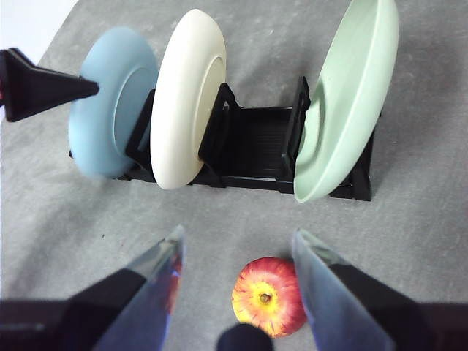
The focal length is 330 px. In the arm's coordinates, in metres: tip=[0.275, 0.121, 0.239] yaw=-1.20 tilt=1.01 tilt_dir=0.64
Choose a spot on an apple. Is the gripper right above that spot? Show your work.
Apple: at (267, 301)
Going straight down, the gripper lands at: (330, 325)
Error right in the image ≈ -0.043 m
Error up in the image ≈ 0.014 m
Image right, in the arm's axes = (cos(yaw), sin(yaw)) = (cos(-1.20), sin(-1.20)) = (0.362, -0.932)
Image up, in the arm's axes = (-sin(yaw), cos(yaw)) = (0.932, 0.362)
Move = error right × image right + error up × image up = -0.043 × (0.362, -0.932) + 0.014 × (0.932, 0.362) = (-0.003, 0.045) m
Goal = tip + move = (0.275, 0.121) + (-0.003, 0.045) = (0.272, 0.166) m
Length of the move = √((-0.003)² + 0.045²) = 0.045 m
Lined up (within 0.02 m)? 0.045 ≥ 0.02, so no
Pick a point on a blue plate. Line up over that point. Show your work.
Blue plate: at (119, 62)
Going straight down, the gripper lands at: (330, 325)
Error right in the image ≈ -0.171 m
Error up in the image ≈ 0.256 m
Image right, in the arm's axes = (cos(yaw), sin(yaw)) = (cos(-1.20), sin(-1.20)) = (0.362, -0.932)
Image up, in the arm's axes = (-sin(yaw), cos(yaw)) = (0.932, 0.362)
Move = error right × image right + error up × image up = -0.171 × (0.362, -0.932) + 0.256 × (0.932, 0.362) = (0.177, 0.252) m
Goal = tip + move = (0.275, 0.121) + (0.177, 0.252) = (0.452, 0.373) m
Length of the move = √(0.177² + 0.252²) = 0.308 m
Lined up to begin with (within 0.02 m)? 0.308 ≥ 0.02, so no
